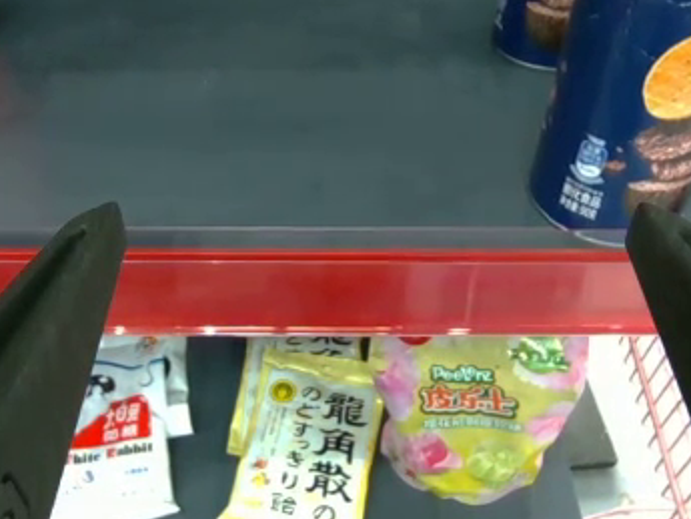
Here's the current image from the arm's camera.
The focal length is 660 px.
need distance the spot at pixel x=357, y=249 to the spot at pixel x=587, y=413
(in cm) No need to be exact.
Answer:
90 cm
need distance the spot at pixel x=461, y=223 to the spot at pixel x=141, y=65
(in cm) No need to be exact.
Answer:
22 cm
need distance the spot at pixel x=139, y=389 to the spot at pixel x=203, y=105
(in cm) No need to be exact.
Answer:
42 cm
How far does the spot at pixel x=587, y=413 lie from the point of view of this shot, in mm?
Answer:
1048 mm
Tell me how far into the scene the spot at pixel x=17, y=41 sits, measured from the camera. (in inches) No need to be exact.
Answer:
16 in
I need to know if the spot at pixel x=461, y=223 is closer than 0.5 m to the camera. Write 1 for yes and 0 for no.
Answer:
1
